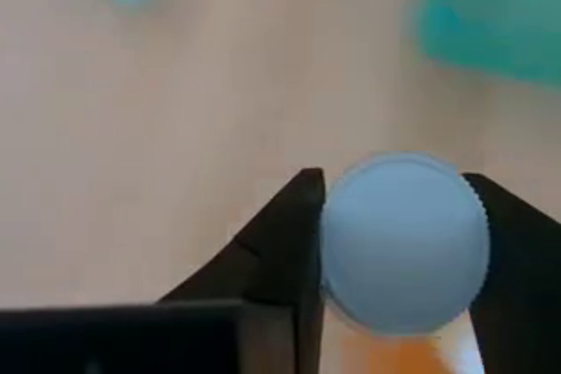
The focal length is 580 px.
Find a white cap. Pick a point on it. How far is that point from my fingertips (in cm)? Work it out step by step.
Where the fingertips would meet: at (400, 207), depth ≈ 11.0 cm
White cap: at (402, 213), depth ≈ 8.9 cm
Forward = object depth − fingertip depth = 8.9 − 11.0 = -2.1 cm
Right of the fingertips ≈ -0.1 cm
Down from the fingertips ≈ -0.3 cm
Distance = √(forward² + right² + down²) = √((-2.1)² + (-0.1)² + (-0.3)²) = 2.1 cm
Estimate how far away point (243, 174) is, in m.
0.256
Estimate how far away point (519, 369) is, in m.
0.081
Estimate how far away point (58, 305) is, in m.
0.235
